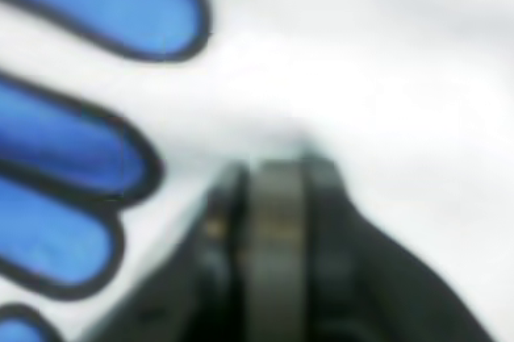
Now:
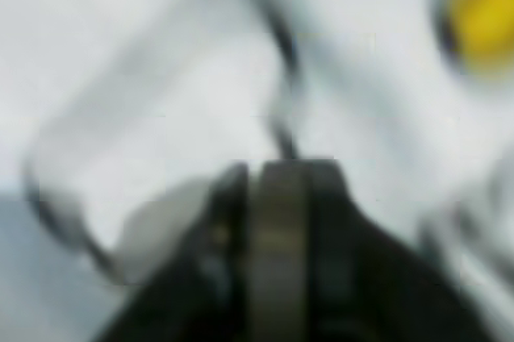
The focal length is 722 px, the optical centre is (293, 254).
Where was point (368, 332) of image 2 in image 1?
on the gripper
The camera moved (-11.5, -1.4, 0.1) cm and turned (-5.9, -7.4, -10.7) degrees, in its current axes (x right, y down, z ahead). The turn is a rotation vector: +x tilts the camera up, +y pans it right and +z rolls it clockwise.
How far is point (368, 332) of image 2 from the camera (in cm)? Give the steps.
Match in image 1: it moves with the camera, so can't triangulate
Depth by eye ≈ 8.4 cm
